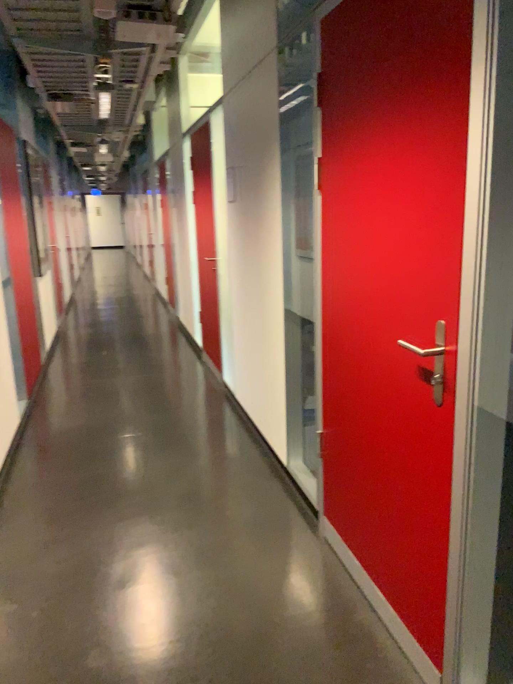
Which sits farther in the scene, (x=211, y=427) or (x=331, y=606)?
(x=211, y=427)

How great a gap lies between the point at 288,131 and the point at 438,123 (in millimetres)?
1384

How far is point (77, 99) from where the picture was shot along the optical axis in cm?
412

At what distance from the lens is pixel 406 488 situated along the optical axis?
5.69ft

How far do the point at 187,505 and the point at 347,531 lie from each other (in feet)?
3.01

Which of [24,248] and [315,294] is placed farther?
[24,248]

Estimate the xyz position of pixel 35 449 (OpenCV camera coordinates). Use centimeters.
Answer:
(-137, 71, 352)

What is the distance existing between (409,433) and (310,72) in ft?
5.42

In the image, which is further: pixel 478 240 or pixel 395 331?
pixel 395 331

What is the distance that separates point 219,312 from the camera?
4.37 m

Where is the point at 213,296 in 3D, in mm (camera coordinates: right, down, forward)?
(-334, -304, 4559)

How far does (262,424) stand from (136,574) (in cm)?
132

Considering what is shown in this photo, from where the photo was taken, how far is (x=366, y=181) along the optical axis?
183cm

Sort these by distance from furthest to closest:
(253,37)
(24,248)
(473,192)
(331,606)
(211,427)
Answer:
(24,248) > (211,427) > (253,37) > (331,606) > (473,192)

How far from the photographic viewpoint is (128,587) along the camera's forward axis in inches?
87.7

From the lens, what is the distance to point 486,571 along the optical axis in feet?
4.89

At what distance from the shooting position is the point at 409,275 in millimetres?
1617

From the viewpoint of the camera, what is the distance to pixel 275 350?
9.92ft

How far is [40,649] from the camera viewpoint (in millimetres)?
1924

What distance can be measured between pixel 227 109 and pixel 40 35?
1.08 metres

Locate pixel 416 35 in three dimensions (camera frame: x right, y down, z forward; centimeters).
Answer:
(42, -78, 147)

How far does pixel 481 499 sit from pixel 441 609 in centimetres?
40

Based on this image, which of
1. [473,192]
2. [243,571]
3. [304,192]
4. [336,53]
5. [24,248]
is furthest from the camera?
[24,248]
